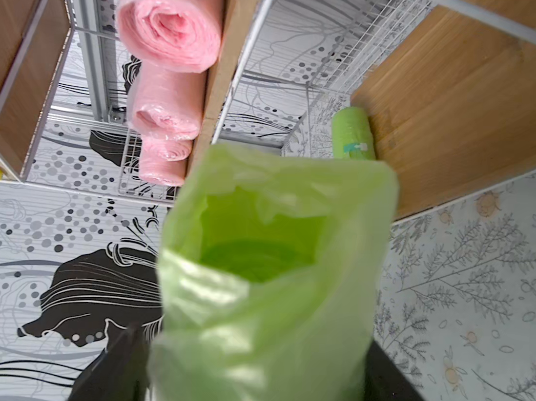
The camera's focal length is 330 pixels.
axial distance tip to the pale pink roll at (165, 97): 13 cm
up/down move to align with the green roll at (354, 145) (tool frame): 8 cm down
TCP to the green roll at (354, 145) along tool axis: 30 cm
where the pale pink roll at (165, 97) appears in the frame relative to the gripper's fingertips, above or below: above
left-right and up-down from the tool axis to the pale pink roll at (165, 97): 5 cm left, then 3 cm up
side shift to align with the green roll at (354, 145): 13 cm right
